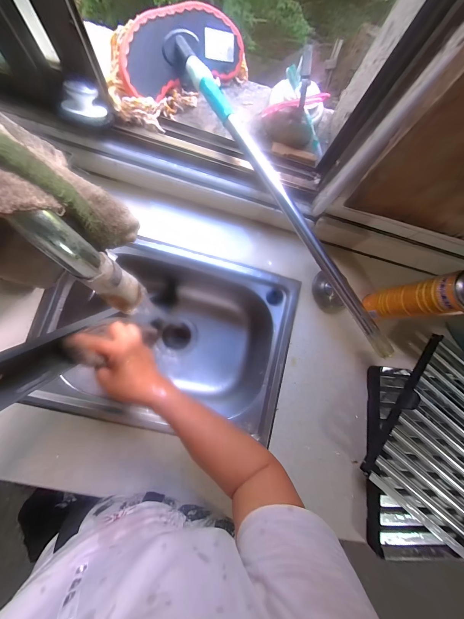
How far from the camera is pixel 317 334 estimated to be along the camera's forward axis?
1.692ft

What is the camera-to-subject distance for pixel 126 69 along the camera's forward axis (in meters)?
0.41

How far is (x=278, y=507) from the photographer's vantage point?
10.36 inches

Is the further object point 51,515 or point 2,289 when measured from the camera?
point 51,515

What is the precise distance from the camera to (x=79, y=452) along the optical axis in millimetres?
433

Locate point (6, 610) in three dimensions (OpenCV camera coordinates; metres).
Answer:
(-0.190, 0.254, 0.202)

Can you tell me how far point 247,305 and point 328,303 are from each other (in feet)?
0.68

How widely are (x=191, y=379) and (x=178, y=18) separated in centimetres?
74.4

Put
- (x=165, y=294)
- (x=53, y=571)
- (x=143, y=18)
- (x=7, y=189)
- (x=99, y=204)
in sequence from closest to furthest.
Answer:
(x=7, y=189) → (x=99, y=204) → (x=53, y=571) → (x=143, y=18) → (x=165, y=294)

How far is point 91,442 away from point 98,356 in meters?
0.22

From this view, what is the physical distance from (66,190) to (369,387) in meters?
0.59

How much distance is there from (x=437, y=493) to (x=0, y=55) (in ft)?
3.45

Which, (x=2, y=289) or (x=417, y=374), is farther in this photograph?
(x=417, y=374)

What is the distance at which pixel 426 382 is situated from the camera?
19.43 inches

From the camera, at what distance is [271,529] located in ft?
0.77

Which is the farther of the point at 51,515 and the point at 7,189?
the point at 51,515

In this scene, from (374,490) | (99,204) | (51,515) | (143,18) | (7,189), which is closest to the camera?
(7,189)

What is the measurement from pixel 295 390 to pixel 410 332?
29.8 cm

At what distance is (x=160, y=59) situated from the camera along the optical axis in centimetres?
43.7

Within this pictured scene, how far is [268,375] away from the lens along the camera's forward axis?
1.649 ft

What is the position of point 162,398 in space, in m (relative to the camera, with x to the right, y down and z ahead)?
(-0.099, 0.125, 0.337)

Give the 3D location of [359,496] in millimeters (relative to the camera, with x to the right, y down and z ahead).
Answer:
(255, 374, 479)

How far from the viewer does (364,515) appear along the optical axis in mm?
473
